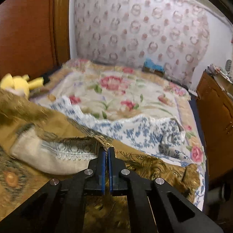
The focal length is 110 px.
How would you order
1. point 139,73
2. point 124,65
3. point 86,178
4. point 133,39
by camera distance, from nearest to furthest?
point 86,178 < point 139,73 < point 133,39 < point 124,65

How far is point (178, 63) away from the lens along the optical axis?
1440mm

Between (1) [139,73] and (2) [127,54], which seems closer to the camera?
(1) [139,73]

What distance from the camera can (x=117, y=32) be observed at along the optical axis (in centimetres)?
143.4

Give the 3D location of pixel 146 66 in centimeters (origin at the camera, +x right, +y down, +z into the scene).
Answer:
(48.4, -79.5, 163.4)

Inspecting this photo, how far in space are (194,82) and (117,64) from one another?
1348 mm

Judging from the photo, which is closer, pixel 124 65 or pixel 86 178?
pixel 86 178

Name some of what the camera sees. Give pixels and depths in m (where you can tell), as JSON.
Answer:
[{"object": "wooden cabinet", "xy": [223, 122]}, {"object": "floral bedspread", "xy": [116, 93], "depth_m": 0.872}, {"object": "blue-and-white cloth", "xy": [143, 132]}]

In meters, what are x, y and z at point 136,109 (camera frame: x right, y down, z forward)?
(0.134, -0.049, 0.766)

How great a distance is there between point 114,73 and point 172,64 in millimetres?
1049

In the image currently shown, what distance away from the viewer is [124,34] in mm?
1420

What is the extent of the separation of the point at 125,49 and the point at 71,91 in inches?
50.20

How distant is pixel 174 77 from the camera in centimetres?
160.2

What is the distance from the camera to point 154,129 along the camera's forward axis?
0.590m

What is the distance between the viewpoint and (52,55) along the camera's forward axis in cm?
88.9

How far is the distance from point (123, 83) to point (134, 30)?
110.0cm

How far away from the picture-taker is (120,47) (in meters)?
1.595

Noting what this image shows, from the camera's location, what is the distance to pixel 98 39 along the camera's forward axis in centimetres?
157.8
